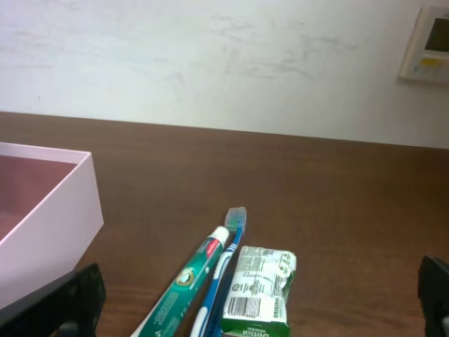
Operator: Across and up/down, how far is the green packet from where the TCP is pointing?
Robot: Right by 0.2 in and down by 5.1 in
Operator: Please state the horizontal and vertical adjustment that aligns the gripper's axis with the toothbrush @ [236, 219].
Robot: Left by 0.7 in and down by 5.3 in
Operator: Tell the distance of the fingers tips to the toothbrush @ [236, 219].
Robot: 10.5 in
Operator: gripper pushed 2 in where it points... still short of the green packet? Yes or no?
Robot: Yes
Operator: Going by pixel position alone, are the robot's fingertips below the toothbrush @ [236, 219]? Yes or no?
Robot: Yes
